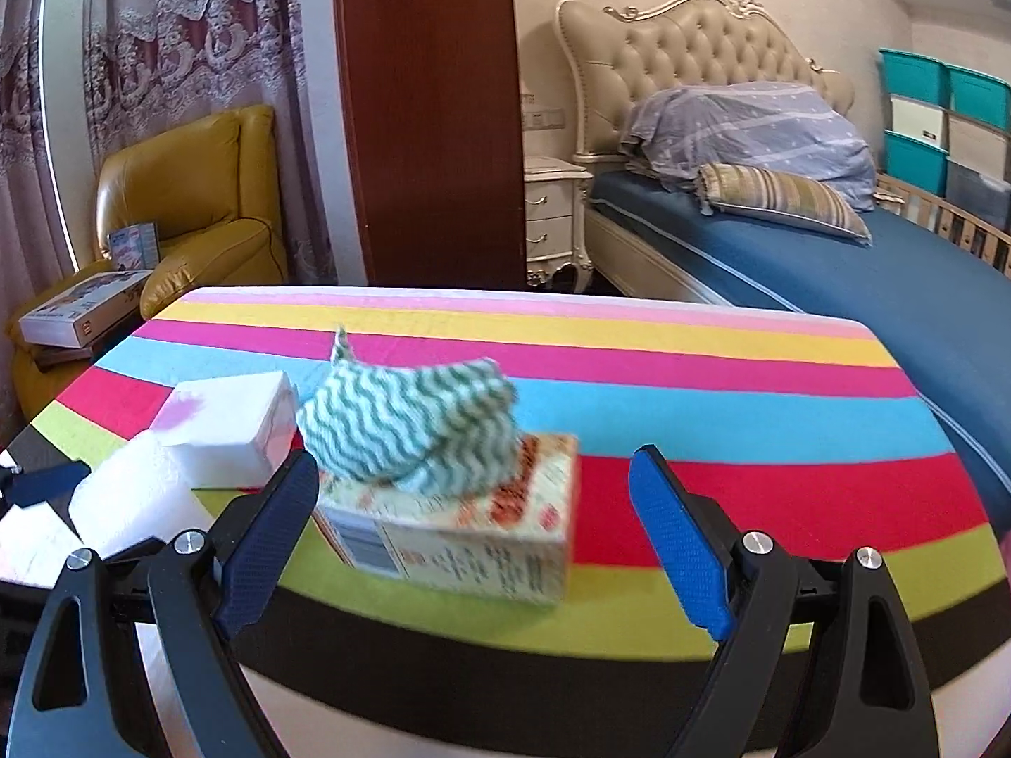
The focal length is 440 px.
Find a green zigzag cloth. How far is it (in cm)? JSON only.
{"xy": [437, 432], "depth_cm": 13.3}
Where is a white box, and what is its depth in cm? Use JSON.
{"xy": [101, 292], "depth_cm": 88.2}
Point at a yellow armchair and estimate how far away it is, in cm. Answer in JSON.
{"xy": [207, 181], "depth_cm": 121.5}
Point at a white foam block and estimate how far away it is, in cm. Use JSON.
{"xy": [230, 428], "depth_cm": 20.7}
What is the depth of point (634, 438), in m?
0.23
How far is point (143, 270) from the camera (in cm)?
106.3
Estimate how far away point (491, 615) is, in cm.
14.9
